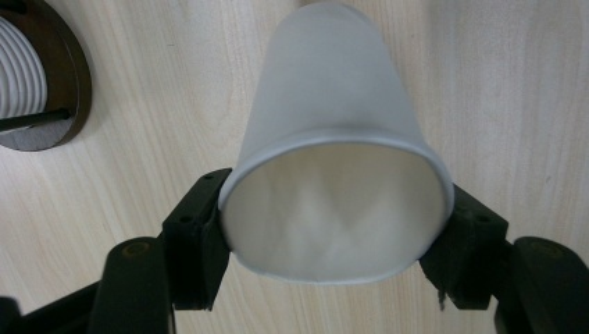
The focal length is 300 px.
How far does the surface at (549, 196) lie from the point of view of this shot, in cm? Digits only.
18.6
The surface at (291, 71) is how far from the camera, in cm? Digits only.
7.6
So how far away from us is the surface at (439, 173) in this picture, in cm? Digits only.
6.6
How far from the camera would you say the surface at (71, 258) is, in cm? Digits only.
25.5
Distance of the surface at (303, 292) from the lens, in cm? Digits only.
23.3
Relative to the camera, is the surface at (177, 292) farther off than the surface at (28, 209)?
no
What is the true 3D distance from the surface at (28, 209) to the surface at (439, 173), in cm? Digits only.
30.9
